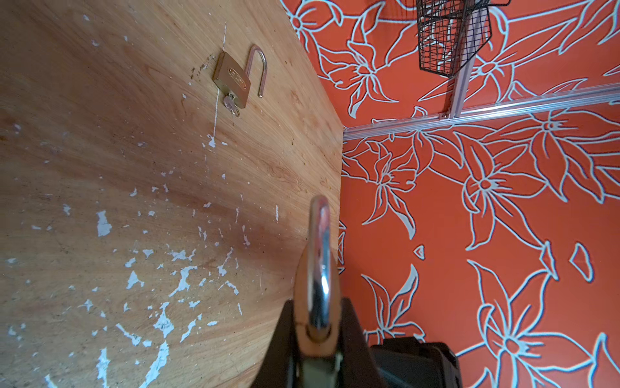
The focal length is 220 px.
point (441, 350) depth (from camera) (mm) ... 142
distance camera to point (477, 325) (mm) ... 591
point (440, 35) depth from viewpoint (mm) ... 531
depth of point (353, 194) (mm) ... 854
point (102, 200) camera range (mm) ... 183
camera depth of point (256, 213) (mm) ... 361
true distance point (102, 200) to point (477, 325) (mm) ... 817
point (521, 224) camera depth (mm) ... 617
